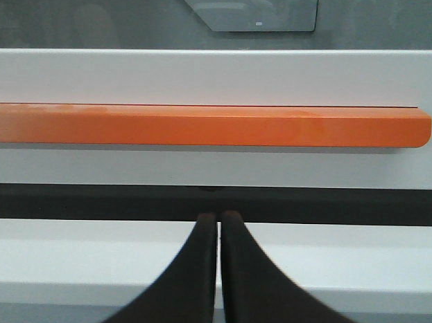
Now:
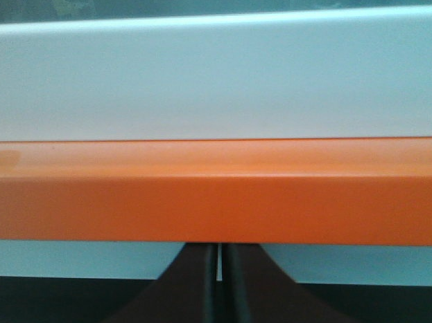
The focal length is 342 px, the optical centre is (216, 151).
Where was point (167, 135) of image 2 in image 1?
[175, 102]
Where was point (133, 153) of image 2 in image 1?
[161, 107]
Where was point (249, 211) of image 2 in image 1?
[210, 128]
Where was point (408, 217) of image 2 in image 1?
[272, 131]
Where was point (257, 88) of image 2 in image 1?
[216, 81]
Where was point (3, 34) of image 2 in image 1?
[106, 54]
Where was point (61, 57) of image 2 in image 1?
[131, 64]
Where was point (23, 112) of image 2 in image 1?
[108, 89]
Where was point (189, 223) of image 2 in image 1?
[186, 133]
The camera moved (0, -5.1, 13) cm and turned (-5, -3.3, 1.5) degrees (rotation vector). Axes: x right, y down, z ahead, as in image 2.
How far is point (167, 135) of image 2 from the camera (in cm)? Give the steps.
In image 1: (175, 102)
Lens distortion: small
With the camera's turn undone = (175, 102) rotated by (5, 3.3, -1.5) degrees = (193, 72)
Parallax in y = 72 - 135 = -63 px
Pixels from centre = 72 - 151 = -79 px
Depth = (focal length * move down - pixels from centre * move ahead) / parallax = (342 * (-5.1) - (-79) * 13) / (-63) = (-1744.2 - (-1027)) / (-63) = -717.2 / (-63) = 11.4 cm
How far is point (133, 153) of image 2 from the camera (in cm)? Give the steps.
In image 1: (161, 107)
Lens distortion: small
With the camera's turn undone = (161, 107) rotated by (5, 3.3, -1.5) degrees = (179, 78)
Parallax in y = 78 - 153 = -75 px
Pixels from centre = 78 - 151 = -73 px
Depth = (focal length * move down - pixels from centre * move ahead) / parallax = (342 * (-5.1) - (-73) * 13) / (-75) = (-1744.2 - (-949)) / (-75) = -795.2 / (-75) = 10.6 cm
